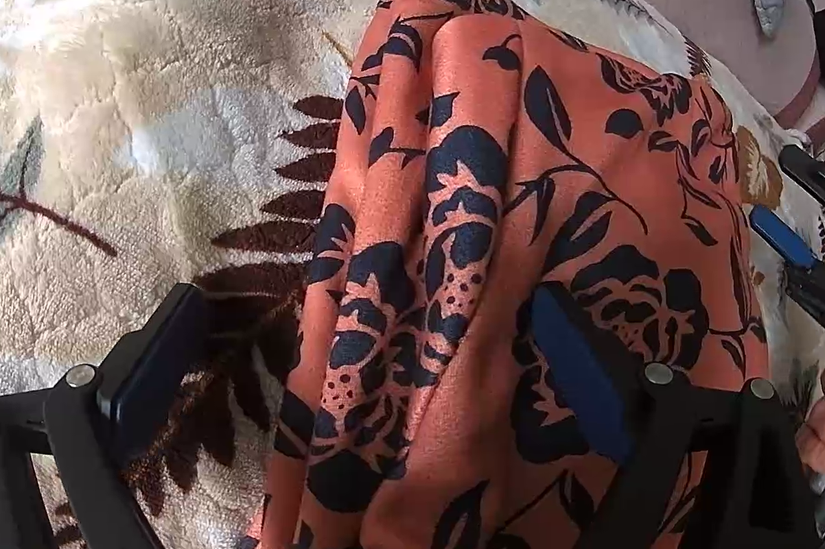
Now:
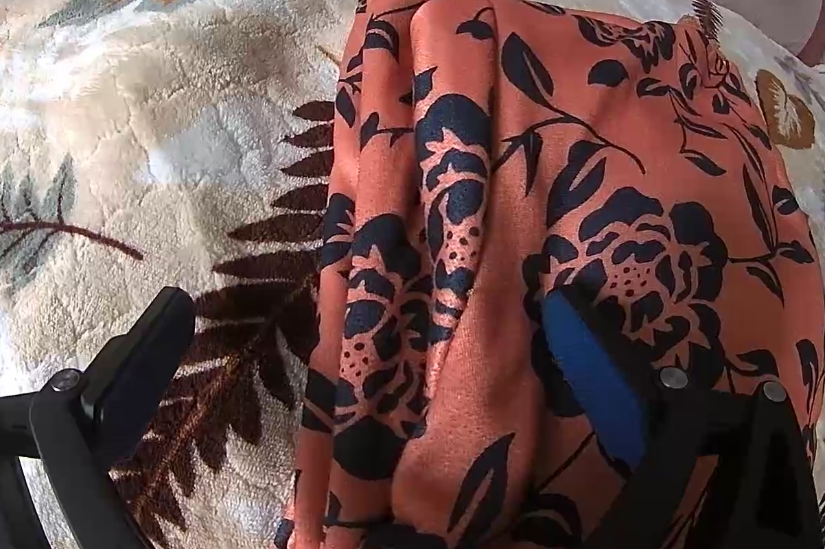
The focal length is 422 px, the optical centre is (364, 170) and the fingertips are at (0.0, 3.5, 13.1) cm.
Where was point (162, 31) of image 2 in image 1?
out of view
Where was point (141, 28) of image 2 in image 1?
out of view
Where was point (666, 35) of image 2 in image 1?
[682, 89]
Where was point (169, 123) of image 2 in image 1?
[159, 99]
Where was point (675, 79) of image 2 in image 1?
[687, 135]
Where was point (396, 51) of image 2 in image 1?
[418, 61]
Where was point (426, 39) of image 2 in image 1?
[451, 59]
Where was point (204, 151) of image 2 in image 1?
[195, 139]
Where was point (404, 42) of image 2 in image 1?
[427, 54]
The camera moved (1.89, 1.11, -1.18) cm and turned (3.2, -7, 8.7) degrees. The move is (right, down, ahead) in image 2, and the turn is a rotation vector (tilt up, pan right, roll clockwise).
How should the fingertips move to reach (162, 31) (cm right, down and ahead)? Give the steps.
Match in image 1: out of view, so can't triangulate
Depth: about 15.9 cm
Right of the camera: about -8.7 cm
Down from the camera: about -6.0 cm
Offset = (right, down, depth) - fingertips = (-8.7, -6.0, 15.9) - (0.0, 3.5, 13.1) = (-8.7, -9.5, 2.8) cm
Would closing now pinch that exact spot? no
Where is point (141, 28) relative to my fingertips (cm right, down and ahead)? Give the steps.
Match in image 1: out of view, so can't triangulate
Depth: about 16.0 cm
Right of the camera: about -9.9 cm
Down from the camera: about -6.3 cm
Offset = (right, down, depth) - fingertips = (-9.9, -6.3, 16.0) - (0.0, 3.5, 13.1) = (-9.9, -9.8, 2.9) cm
Would closing now pinch that exact spot? no
